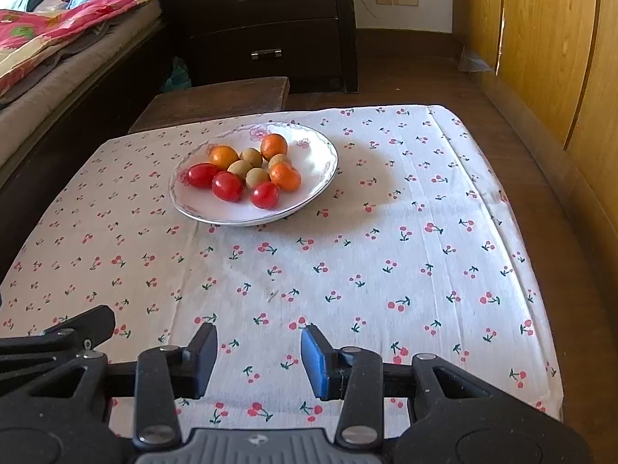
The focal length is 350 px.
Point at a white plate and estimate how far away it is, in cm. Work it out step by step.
Position in the image: (312, 153)
Endpoints: (174, 205), (332, 144)
Size in the image = √((332 - 174)² + (205 - 144)²) = 169 px
Actual size ≈ 18.2 cm
Depth = focal length · actual size / size in the image = 350 · 18.2 / 169 = 37.7 cm
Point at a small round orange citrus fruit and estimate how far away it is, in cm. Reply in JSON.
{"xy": [222, 157], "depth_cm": 38.6}
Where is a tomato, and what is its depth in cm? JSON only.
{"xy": [227, 186], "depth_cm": 35.3}
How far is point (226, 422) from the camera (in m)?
0.225
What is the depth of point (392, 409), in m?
0.199
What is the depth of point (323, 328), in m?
0.261
